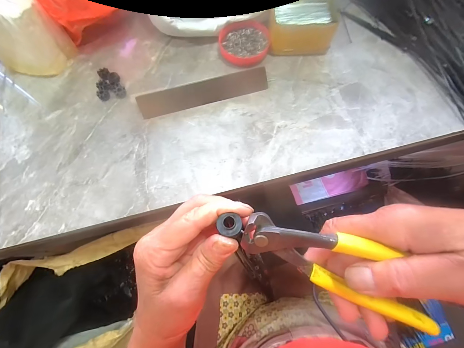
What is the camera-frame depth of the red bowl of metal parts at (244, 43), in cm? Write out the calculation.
Opposite edges: (218, 43), (270, 43)
Real span across the view ≈ 9.6 cm
Apparent span = 270 - 218 = 52 px
Focal length ≈ 230 px
Distance from the camera = focal length × real span / apparent span = 230 × 9.6 / 52 = 42.5 cm
